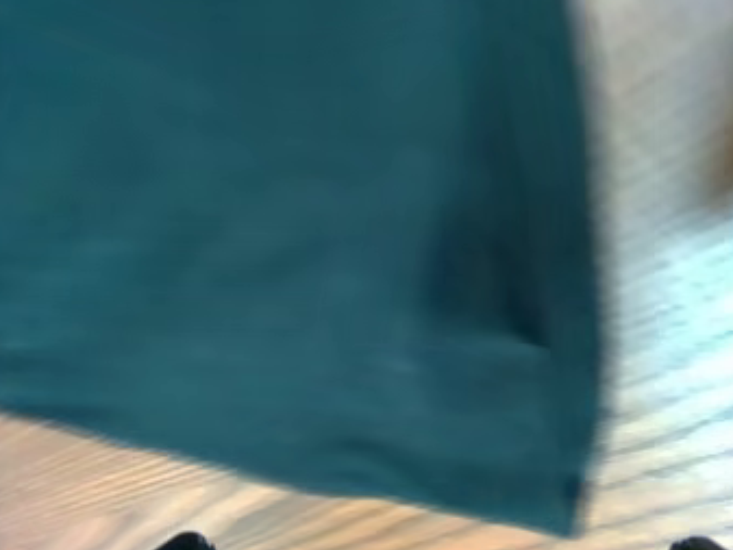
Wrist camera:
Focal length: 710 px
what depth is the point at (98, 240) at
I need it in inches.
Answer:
It's 7.2 inches away.
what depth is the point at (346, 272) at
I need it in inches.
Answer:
It's 5.9 inches away.
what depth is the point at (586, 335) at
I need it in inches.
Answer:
It's 5.3 inches away.
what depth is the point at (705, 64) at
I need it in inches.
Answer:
It's 3.9 inches away.
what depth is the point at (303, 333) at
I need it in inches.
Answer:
It's 6.6 inches away.
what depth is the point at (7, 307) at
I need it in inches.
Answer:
It's 8.7 inches away.
